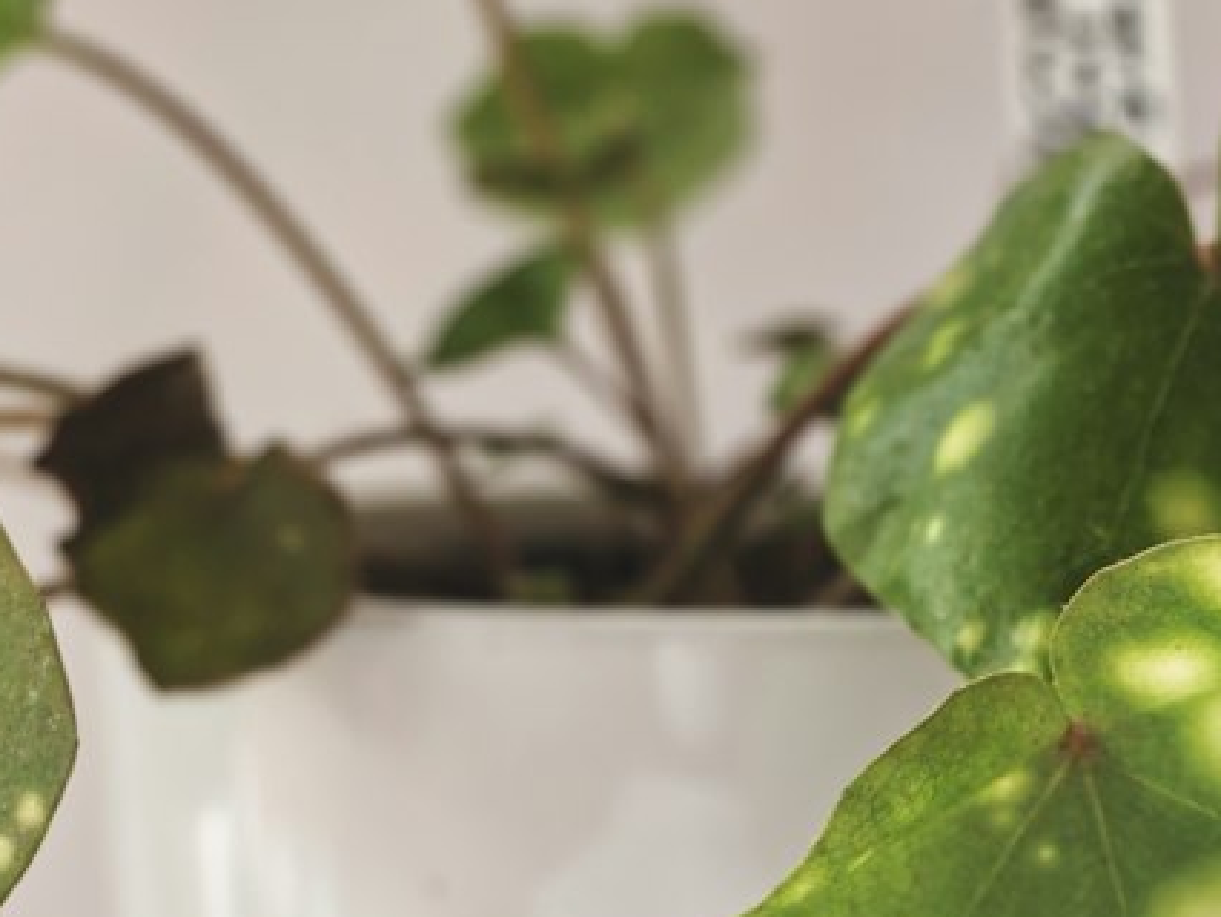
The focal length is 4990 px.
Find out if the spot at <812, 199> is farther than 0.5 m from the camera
yes
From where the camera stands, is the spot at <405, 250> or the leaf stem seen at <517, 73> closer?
Going with the leaf stem seen at <517, 73>.
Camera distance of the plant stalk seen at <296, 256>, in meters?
0.552 m from the camera.
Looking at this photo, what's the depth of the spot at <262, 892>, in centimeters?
It's 47.0 cm away.
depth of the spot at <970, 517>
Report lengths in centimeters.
36.8 cm.
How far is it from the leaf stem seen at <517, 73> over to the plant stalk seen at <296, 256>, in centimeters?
roughly 3.2 cm
